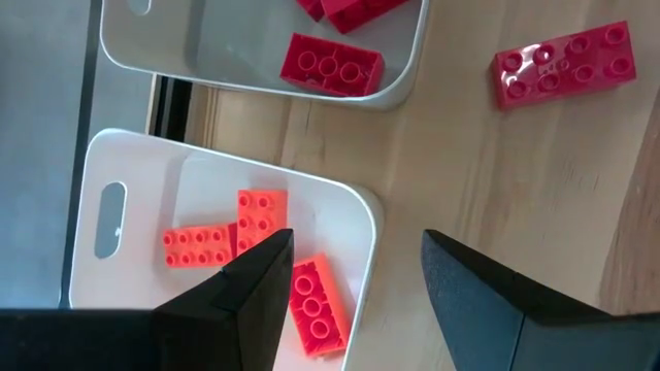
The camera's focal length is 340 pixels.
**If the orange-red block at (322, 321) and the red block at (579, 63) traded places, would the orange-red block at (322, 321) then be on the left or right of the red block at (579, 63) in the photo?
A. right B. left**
A.

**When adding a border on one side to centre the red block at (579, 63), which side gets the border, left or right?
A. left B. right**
B.

